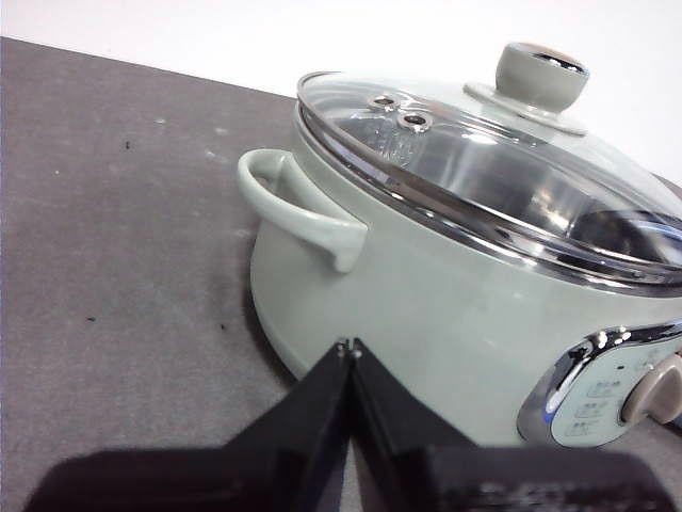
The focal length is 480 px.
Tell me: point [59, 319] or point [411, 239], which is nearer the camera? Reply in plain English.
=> Point [411, 239] is the nearer one.
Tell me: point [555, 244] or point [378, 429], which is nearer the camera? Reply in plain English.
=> Point [378, 429] is the nearer one.
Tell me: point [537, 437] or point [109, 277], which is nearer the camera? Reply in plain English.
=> Point [537, 437] is the nearer one.
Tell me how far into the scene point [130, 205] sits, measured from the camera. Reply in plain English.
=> That's 38.1 centimetres.
